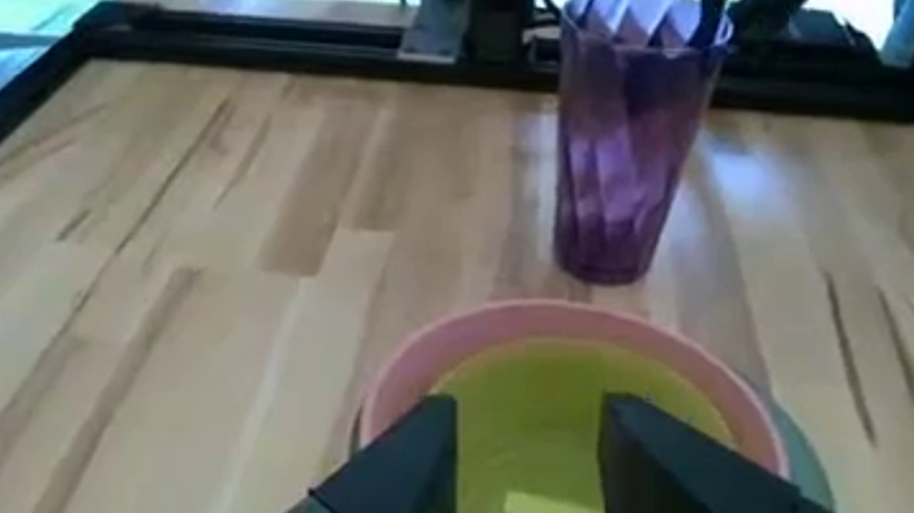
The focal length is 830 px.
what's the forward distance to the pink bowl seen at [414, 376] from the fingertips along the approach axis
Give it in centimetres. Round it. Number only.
20

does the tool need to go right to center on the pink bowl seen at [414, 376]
no

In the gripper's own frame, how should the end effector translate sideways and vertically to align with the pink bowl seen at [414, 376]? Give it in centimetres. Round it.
2 to the left / 9 down

